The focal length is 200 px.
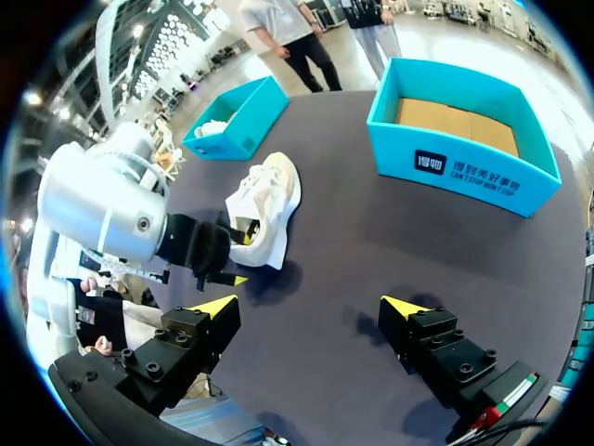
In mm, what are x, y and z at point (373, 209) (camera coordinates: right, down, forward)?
(123, -37, 364)

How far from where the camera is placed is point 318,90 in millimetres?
1843

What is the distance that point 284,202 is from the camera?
0.399 meters

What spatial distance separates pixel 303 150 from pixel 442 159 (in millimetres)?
353

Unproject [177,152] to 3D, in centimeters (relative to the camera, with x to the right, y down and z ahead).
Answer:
(-179.8, -102.7, 206.2)

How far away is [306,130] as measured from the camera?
526 millimetres

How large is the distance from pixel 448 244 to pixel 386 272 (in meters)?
0.127

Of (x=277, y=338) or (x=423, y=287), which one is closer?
(x=423, y=287)

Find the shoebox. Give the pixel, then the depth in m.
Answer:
(463, 168), 0.235 m

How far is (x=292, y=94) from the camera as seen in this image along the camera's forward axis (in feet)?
6.991

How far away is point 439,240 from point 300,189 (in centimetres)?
31.2

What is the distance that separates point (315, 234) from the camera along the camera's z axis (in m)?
0.397

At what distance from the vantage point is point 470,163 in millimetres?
215

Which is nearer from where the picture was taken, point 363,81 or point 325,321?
point 325,321

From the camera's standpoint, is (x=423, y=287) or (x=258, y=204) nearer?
(x=423, y=287)

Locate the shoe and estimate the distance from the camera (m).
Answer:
[264, 200], 0.364 m

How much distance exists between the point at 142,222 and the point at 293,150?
1.396 feet

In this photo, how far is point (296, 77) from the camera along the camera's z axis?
2.335 m

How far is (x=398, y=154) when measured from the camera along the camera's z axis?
29.7cm
